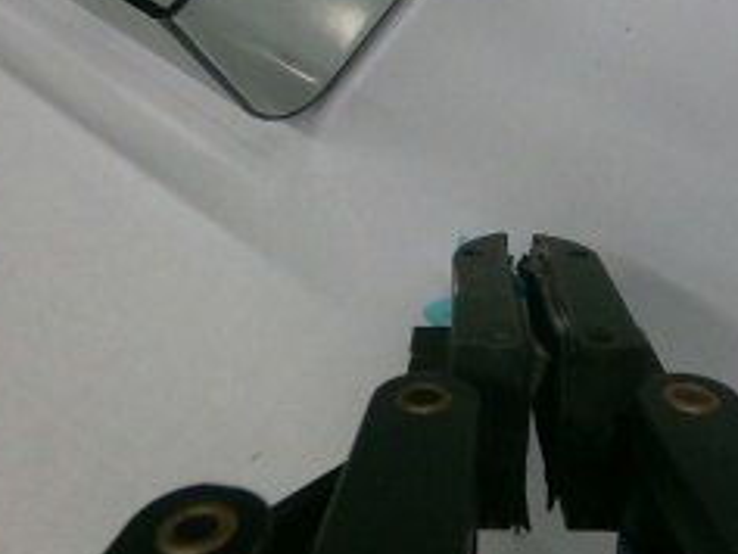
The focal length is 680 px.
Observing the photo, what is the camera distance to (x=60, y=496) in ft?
0.44

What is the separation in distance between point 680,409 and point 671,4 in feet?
0.31

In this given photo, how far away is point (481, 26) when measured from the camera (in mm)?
136

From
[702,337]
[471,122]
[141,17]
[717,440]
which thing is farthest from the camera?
[141,17]

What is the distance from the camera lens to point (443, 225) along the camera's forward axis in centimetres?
12.7

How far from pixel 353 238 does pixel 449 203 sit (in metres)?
0.02

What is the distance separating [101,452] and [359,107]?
0.08 m

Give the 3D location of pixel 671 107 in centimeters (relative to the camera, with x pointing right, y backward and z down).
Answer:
(5.7, -12.0, -3.2)

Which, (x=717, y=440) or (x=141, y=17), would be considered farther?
(x=141, y=17)

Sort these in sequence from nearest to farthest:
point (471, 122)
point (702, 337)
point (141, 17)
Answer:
point (702, 337) < point (471, 122) < point (141, 17)

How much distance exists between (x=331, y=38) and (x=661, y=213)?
0.08m

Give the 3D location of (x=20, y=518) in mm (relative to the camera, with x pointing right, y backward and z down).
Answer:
(-63, -136, 44)

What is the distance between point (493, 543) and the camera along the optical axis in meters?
0.11

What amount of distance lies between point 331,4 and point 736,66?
8.4 centimetres

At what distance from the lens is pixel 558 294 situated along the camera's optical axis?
0.271 feet

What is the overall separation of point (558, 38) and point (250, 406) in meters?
0.09

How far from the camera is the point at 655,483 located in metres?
0.06

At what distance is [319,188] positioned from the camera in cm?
13.6

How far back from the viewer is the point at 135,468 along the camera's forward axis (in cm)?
13.2

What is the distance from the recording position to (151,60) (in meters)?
0.16

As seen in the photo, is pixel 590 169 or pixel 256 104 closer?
pixel 590 169

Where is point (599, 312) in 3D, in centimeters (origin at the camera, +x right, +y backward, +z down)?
(2.7, -7.8, 0.4)

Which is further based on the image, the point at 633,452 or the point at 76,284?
the point at 76,284
